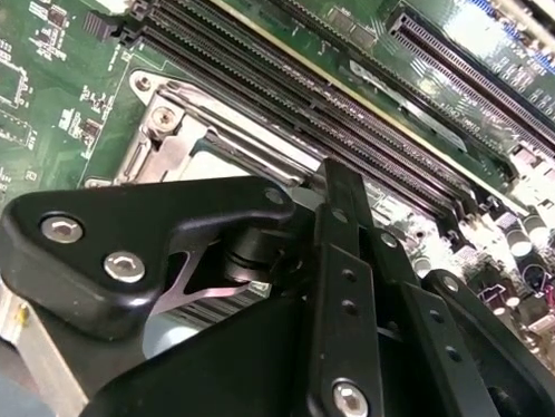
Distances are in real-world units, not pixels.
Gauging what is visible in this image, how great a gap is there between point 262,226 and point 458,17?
0.092 metres

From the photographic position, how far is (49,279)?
6.9 cm

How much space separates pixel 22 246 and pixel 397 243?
3.52 inches

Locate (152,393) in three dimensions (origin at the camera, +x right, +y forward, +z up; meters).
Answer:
(-0.016, 0.058, -0.024)

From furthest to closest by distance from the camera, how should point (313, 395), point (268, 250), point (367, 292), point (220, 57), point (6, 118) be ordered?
point (6, 118)
point (220, 57)
point (268, 250)
point (367, 292)
point (313, 395)

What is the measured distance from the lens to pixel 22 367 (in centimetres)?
8.1

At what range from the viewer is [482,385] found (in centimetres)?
7.4

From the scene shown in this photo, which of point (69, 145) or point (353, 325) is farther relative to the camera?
point (69, 145)

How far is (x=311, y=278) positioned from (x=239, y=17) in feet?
0.221

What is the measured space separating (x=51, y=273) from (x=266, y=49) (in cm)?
10.2

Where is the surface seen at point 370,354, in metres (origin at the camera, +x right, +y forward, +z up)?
(0.015, 0.072, -0.024)

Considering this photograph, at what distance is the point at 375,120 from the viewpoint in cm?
15.4

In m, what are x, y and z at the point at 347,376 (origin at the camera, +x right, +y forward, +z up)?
(0.010, 0.065, -0.025)

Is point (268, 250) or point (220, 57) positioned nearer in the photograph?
point (268, 250)

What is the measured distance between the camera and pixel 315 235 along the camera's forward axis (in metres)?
0.106

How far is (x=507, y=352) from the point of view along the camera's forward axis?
0.308 feet

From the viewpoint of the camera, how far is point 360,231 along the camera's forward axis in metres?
0.119

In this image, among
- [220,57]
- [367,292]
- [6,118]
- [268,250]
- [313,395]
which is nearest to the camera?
[313,395]

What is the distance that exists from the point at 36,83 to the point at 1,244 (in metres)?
0.115

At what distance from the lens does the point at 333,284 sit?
0.085m

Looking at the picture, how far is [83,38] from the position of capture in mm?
153

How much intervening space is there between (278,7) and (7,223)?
9.6cm

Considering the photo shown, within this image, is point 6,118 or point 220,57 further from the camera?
point 6,118
